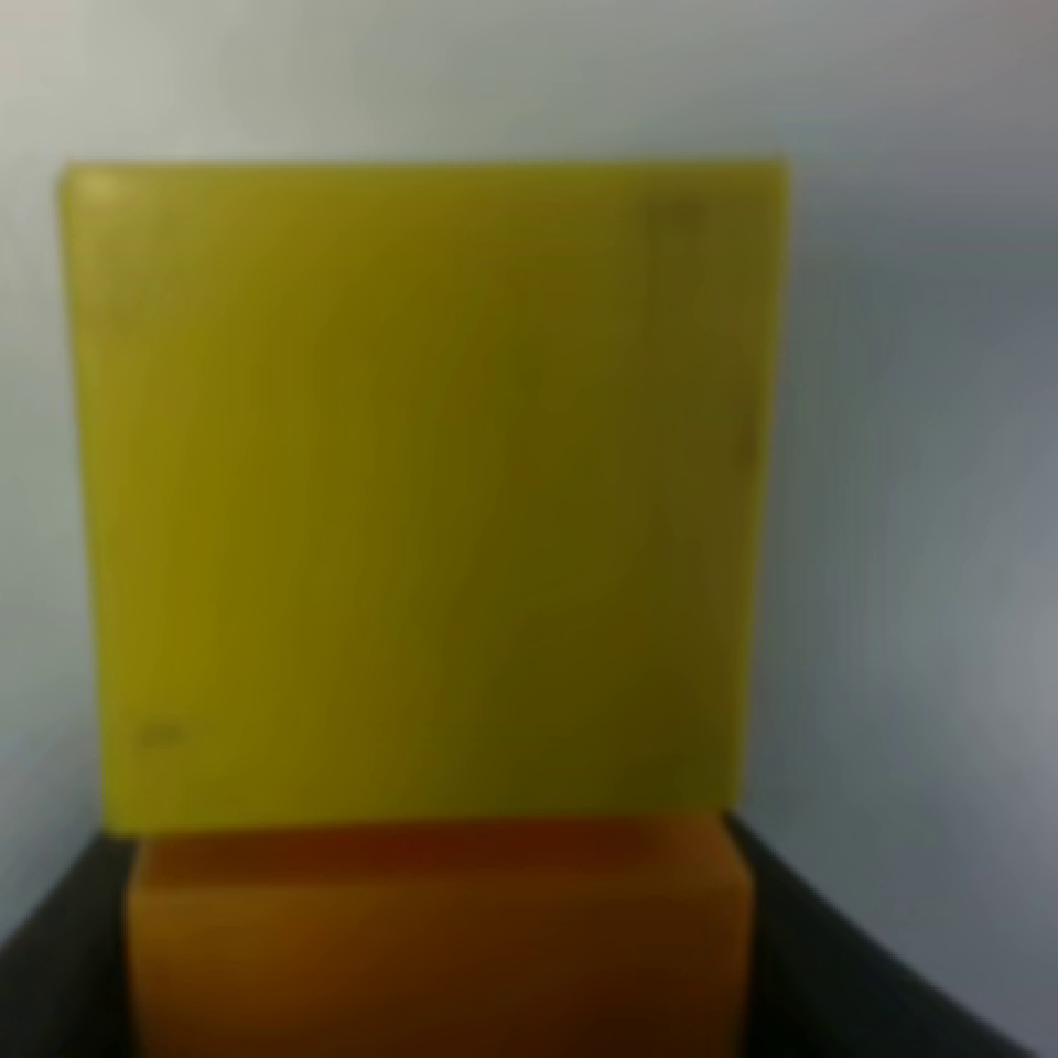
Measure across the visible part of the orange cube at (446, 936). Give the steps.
Actual size ≈ 4.3 cm
Edges: (128, 936), (748, 936)
Size in pixels = 748 - 128 = 620 px
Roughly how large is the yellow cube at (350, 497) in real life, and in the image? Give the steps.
Actual size ≈ 4.1 cm
Edges: (88, 499), (758, 496)
Size in pixels = √((758 - 88)² + (499 - 496)²) = 670 px
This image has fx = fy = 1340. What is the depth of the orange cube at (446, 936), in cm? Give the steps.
Depth = focal length × actual size / size in pixels = 1340 × 4.3 / 620 = 9.3 cm
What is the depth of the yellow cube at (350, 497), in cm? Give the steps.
Depth = focal length × actual size / size in pixels = 1340 × 4.1 / 670 = 8.2 cm
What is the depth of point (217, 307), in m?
0.077
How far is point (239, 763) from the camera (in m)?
0.087
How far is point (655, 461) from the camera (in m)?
0.082
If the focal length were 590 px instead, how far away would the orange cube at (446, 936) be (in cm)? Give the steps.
Depth = focal length × actual size / size in pixels = 590 × 4.3 / 620 = 4.1 cm
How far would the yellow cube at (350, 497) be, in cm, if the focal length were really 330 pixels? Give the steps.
Depth = focal length × actual size / size in pixels = 330 × 4.1 / 670 = 2.0 cm
